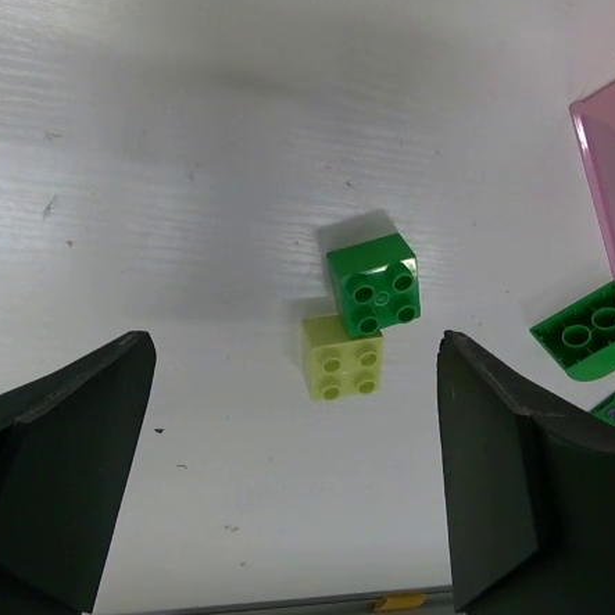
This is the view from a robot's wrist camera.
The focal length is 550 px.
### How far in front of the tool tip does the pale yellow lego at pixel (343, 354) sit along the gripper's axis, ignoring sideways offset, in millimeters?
41

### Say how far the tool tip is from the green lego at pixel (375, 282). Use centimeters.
7

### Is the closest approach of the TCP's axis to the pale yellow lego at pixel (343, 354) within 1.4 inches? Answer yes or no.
no

